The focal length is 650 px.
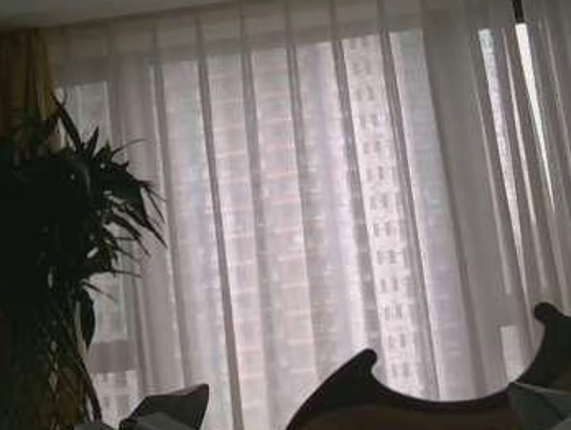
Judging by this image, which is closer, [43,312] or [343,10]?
[43,312]

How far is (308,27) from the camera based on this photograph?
273.1 cm

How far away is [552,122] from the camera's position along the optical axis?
258.9cm

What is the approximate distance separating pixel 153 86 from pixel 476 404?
71.34 inches

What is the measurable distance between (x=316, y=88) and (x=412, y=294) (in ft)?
3.034

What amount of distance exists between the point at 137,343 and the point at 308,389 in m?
0.714

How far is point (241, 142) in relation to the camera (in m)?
2.690

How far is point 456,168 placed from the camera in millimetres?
2586

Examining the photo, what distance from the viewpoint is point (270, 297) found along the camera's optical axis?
8.465 ft

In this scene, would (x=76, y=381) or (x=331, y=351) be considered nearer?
(x=76, y=381)

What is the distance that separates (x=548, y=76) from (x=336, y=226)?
107.1cm

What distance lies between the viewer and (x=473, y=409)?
181.6 centimetres

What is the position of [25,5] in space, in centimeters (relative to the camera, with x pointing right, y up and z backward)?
(-96.0, 77.2, -249.0)

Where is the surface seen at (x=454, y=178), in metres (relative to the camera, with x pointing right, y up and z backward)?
(0.682, 0.146, -2.580)

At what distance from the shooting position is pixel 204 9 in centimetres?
279.3

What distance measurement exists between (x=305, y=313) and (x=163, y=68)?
118.2 centimetres

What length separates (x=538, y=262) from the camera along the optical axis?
98.27 inches

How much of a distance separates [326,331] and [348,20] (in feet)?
4.210

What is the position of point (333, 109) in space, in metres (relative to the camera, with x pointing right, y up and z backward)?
(0.197, 0.430, -2.671)

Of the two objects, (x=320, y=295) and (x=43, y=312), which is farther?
(x=320, y=295)

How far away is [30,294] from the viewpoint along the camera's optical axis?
1903mm
